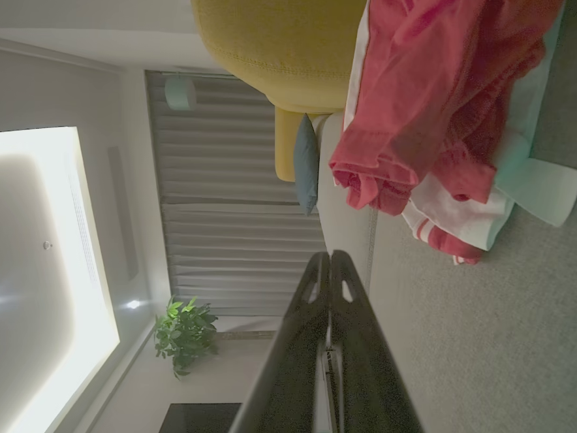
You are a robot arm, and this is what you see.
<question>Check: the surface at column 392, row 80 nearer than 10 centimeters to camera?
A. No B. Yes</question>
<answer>A</answer>
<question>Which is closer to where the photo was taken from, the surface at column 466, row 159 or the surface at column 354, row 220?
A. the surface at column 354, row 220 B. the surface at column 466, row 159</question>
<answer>B</answer>
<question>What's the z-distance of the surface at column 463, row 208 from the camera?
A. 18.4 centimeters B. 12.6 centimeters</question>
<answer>A</answer>
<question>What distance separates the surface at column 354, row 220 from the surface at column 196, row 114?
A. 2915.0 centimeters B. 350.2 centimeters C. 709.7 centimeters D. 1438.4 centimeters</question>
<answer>B</answer>
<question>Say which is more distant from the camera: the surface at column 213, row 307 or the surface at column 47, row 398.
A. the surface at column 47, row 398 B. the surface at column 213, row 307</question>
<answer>B</answer>
